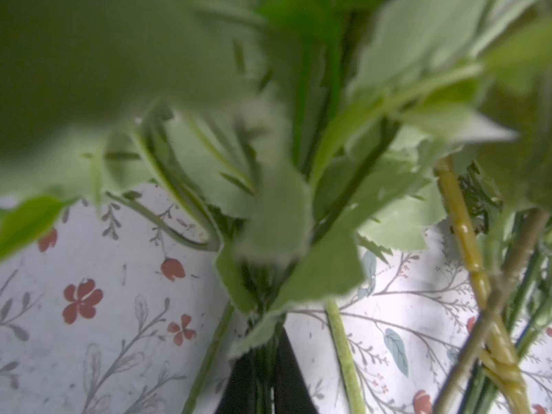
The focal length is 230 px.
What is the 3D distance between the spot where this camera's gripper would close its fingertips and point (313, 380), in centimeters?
4.1

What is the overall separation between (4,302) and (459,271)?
233 millimetres

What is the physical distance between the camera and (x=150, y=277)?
0.11m

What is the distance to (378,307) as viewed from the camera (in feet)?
0.43

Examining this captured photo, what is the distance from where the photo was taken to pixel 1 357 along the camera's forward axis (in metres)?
0.09

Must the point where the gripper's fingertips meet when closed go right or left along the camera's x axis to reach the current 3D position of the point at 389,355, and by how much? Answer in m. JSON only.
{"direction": "right", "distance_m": 0.064}

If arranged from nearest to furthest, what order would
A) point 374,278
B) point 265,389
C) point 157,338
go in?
point 265,389, point 157,338, point 374,278

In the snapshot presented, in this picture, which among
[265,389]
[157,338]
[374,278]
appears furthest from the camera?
[374,278]

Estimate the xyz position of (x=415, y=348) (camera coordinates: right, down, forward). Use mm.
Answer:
(75, 72, 130)

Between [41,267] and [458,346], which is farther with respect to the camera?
[458,346]

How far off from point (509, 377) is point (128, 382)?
0.539ft

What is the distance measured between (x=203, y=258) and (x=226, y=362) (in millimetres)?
46

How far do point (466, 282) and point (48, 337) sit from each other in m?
0.22

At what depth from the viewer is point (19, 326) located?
9.0 cm

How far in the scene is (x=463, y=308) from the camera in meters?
0.14

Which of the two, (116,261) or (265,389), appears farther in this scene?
(116,261)

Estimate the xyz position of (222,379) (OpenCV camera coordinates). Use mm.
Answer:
(-25, 73, 104)

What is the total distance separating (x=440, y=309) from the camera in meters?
0.14

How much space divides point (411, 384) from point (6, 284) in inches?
7.71

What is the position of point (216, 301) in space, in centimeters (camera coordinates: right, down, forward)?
(-2.9, 4.3, 11.1)

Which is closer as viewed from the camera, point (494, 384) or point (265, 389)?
point (265, 389)

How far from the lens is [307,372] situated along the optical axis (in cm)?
11.4

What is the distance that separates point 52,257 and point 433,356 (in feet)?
0.64

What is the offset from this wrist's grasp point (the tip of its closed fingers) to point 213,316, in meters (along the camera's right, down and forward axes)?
(-0.025, -0.001, 0.014)

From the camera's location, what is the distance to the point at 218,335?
108mm

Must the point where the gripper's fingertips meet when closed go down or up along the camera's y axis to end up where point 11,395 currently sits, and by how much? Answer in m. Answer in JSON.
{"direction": "down", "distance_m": 0.018}

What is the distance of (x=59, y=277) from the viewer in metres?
0.10
